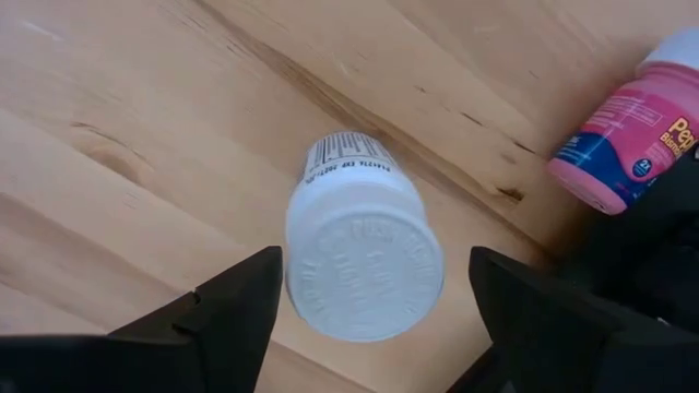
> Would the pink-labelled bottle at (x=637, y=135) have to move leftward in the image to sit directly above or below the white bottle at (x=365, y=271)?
yes
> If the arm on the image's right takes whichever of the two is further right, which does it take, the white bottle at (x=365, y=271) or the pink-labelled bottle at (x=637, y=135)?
the pink-labelled bottle
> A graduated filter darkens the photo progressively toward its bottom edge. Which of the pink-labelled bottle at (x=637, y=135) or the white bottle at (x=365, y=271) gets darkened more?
the white bottle
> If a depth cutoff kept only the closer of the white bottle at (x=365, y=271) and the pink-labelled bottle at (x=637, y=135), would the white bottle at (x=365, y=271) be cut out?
no
